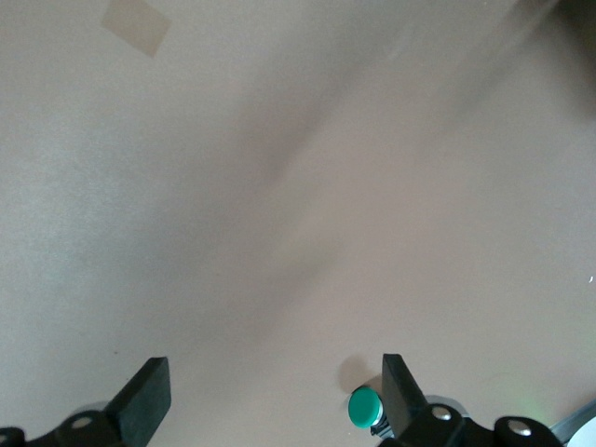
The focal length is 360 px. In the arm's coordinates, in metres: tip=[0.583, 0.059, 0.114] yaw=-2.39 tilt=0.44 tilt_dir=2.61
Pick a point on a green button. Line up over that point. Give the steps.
Green button: at (365, 407)
Where the gripper would land: (264, 231)
Offset right in the image ≈ 0.086 m
Offset up in the image ≈ -0.197 m
Image right, in the arm's axes = (cos(yaw), sin(yaw)) = (cos(-2.39), sin(-2.39)) = (-0.731, -0.683)
Image up, in the arm's axes = (-sin(yaw), cos(yaw)) = (0.683, -0.731)
Move = offset right × image right + offset up × image up = 0.086 × (-0.731, -0.683) + (-0.197) × (0.683, -0.731) = (-0.197, 0.085) m
New position = tip + move = (0.583, 0.059) + (-0.197, 0.085) = (0.386, 0.144) m
Length of the move = √((-0.197)² + 0.085²) = 0.215 m
Lined up before moving (within 0.02 m)? 0.215 ≥ 0.02, so no
